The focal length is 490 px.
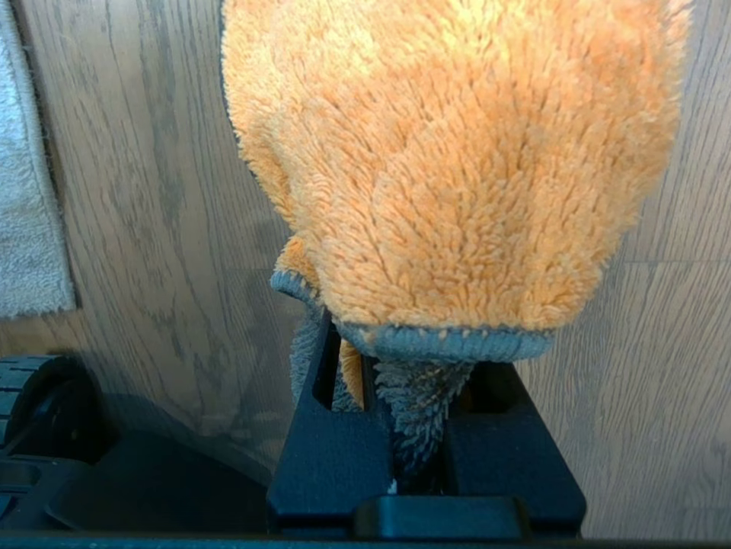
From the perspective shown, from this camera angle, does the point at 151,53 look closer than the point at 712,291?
Yes

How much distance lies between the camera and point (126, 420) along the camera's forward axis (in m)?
0.54

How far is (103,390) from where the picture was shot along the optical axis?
52.7 centimetres

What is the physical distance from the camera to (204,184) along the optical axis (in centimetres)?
44.1

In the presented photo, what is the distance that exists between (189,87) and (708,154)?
45.2 cm

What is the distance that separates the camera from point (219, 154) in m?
0.43

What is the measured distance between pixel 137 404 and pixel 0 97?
324 mm

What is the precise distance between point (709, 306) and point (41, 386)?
25.42 inches

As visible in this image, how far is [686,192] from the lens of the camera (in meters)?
0.44

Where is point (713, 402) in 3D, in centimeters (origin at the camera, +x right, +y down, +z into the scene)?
(37.3, 13.7, 52.6)

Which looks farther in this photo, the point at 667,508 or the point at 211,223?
the point at 667,508

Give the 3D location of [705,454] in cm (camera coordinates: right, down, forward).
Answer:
(38.3, 20.3, 55.1)

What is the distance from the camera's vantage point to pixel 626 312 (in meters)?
0.49

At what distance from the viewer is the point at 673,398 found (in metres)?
0.53

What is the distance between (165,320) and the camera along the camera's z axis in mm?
493

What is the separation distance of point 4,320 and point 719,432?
2.552ft

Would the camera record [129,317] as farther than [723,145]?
Yes
